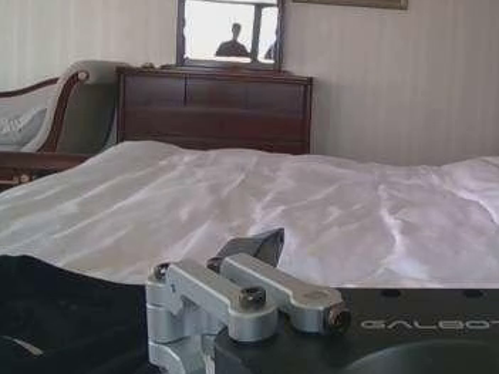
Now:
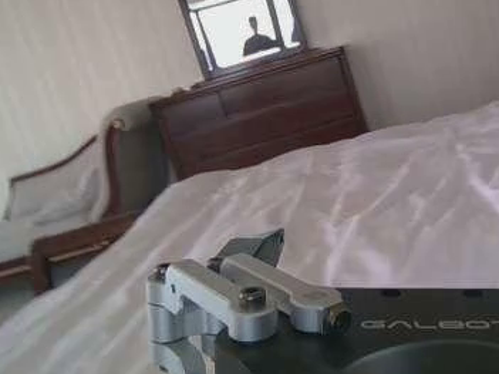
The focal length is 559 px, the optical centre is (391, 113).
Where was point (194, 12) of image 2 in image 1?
[188, 0]
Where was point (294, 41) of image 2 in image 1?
[268, 59]
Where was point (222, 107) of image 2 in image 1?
[184, 93]
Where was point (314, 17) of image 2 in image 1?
[296, 44]
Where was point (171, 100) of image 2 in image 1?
[138, 71]
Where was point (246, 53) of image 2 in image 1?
[219, 53]
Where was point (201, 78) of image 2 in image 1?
[173, 61]
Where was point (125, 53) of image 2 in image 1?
[111, 15]
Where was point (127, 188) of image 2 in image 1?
[66, 137]
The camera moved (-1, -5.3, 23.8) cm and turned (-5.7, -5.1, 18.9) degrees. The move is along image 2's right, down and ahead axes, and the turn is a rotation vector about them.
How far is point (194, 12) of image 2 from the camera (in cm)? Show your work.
Match in image 1: (188, 0)
Lens distortion: small
Corrected for the turn = (188, 0) rotated by (5.7, 5.1, -18.9) degrees = (205, 10)
Disparity in x = 205 - 194 = 11 px
Pixels from centre = 205 - 391 = -186 px
Depth = (focal length × move right - pixels from centre × move ahead) / disparity = (559 × (-1) - (-186) × 23.8) / 11 = (-559 - (-4426.8)) / 11 = 3867.8 / 11 = 351.6 cm
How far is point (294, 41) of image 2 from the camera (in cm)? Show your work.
Match in image 1: (268, 59)
Lens distortion: small
Corrected for the turn = (268, 59) rotated by (5.7, 5.1, -18.9) degrees = (298, 39)
Disparity in x = 298 - 294 = 4 px, too small to triangulate
Depth ≈ 352.3 cm
